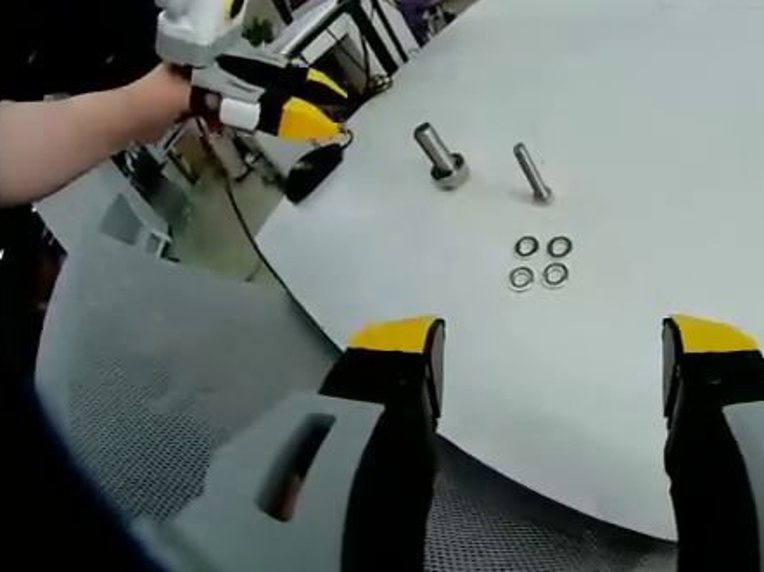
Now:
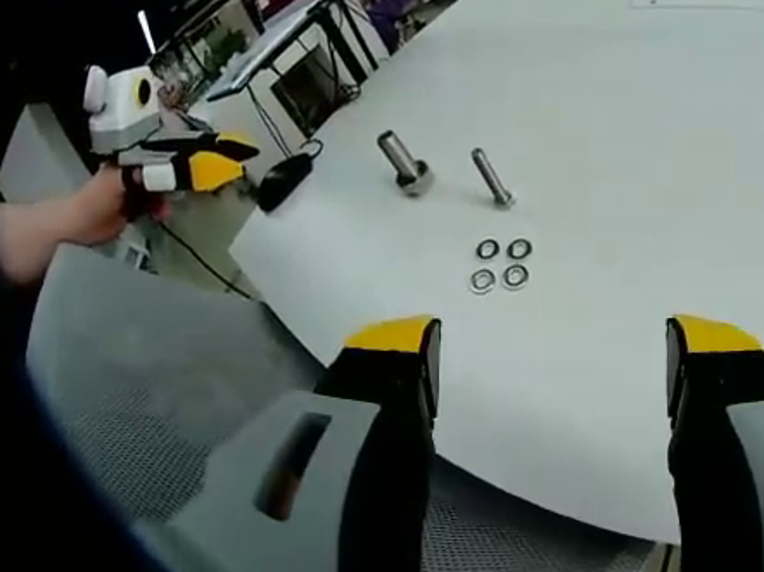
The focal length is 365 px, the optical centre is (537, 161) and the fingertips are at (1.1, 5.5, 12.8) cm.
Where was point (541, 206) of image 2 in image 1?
[582, 201]
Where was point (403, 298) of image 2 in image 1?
[434, 294]
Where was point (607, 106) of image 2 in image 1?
[646, 101]
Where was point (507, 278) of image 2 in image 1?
[546, 276]
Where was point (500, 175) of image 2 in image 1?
[541, 170]
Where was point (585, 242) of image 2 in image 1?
[626, 241]
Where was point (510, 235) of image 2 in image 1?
[550, 232]
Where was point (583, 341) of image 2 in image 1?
[620, 342]
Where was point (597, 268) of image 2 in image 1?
[637, 268]
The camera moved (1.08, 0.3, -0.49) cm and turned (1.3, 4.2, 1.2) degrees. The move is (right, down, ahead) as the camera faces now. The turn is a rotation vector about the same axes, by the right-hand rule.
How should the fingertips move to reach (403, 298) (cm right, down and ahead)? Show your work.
Same point in image 1: (434, 294)
Lens distortion: too large to triangulate
Depth: about 26.0 cm
Right of the camera: about -10.6 cm
Down from the camera: about 10.8 cm
From the fingertips = (right, down, depth) - fingertips = (-10.6, 10.8, 26.0) - (1.1, 5.5, 12.8) = (-11.7, 5.3, 13.2) cm
Between the fingers? no
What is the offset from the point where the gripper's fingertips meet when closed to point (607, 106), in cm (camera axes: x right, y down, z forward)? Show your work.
Same point in image 1: (646, 101)
Lens distortion: too large to triangulate
Depth: about 35.2 cm
Right of the camera: about 6.9 cm
Down from the camera: about -5.5 cm
From the fingertips = (right, down, depth) - fingertips = (6.9, -5.5, 35.2) - (1.1, 5.5, 12.8) = (5.8, -11.0, 22.4) cm
Between the fingers? no
